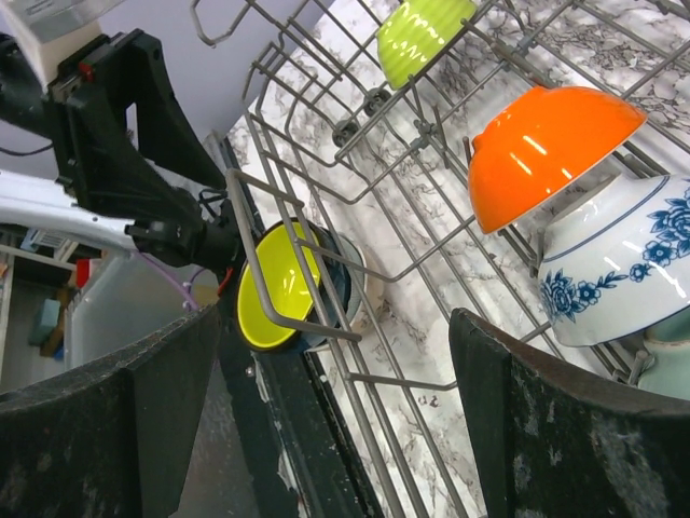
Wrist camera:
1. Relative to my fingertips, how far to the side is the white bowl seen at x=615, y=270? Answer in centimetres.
13.0 cm to the right
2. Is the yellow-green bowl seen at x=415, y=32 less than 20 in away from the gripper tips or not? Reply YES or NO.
YES
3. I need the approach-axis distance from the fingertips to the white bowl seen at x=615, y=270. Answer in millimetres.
40 mm
